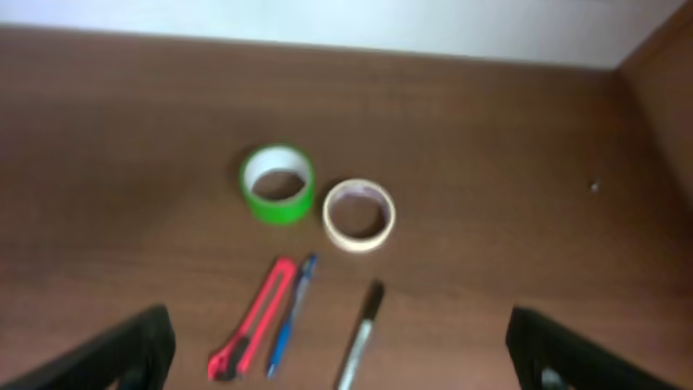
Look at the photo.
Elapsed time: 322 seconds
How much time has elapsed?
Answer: The elapsed time is 322 seconds.
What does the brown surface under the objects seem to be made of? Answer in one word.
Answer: Wood
Find the depth of the spot at pixel (x=367, y=153). (Unit: centimeters)
Answer: about 51.8 centimetres
Is distance camera to the green tape at (x=278, y=184) smaller than 28 centimetres?
Answer: no
Compare the depth of the spot at pixel (x=671, y=85) and the spot at pixel (x=650, y=302); which is closer to the camera?
Answer: the spot at pixel (x=650, y=302)
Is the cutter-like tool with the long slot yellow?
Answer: No, the cutter-like tool is red.
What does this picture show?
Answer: A blurry view of a brown surface holding two rolls of tape, a red cutter-like tool, a blue pen and another pen-like object with a black end, with dark gripper fingers at the bottom corners.
